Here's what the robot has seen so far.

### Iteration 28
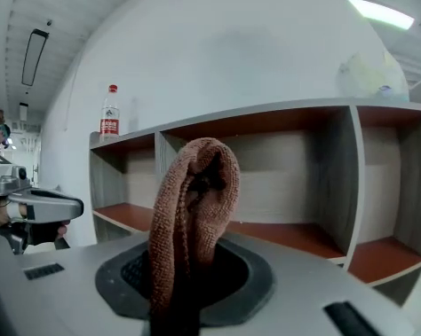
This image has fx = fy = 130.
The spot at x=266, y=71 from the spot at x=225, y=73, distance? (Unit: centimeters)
10.6 cm.
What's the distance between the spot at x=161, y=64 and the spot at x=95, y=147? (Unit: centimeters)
37.9 cm.

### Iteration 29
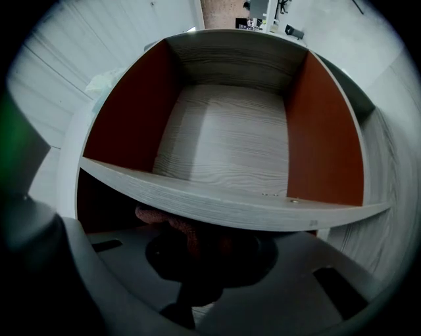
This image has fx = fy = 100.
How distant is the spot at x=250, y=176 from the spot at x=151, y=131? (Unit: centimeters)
21.1 cm.
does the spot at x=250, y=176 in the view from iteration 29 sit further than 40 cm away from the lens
No.
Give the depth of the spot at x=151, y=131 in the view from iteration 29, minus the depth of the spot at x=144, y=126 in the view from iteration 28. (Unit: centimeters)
-23.8 cm.
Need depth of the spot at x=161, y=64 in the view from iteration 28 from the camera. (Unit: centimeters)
39.0 cm.
